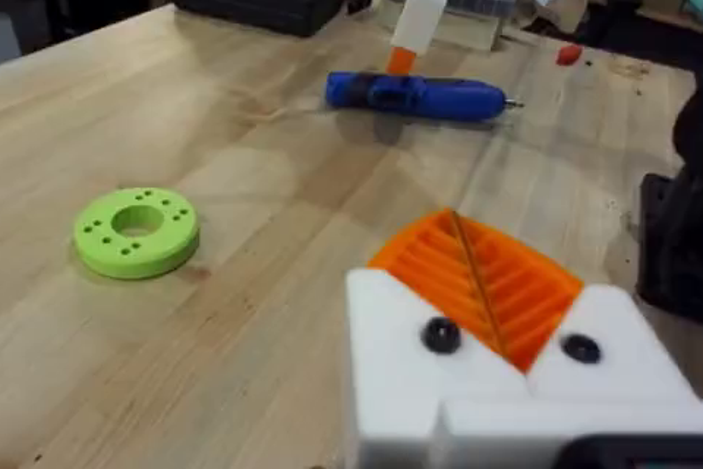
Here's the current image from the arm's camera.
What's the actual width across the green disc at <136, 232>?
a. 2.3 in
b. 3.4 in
b
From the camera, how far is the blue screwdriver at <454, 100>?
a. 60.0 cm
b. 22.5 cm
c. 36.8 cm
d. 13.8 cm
a
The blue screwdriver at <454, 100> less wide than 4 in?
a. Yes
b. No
a
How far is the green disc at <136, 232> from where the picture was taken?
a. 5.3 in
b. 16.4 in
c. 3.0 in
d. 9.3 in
b
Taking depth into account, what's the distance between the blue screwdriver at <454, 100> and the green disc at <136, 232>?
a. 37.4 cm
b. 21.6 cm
a
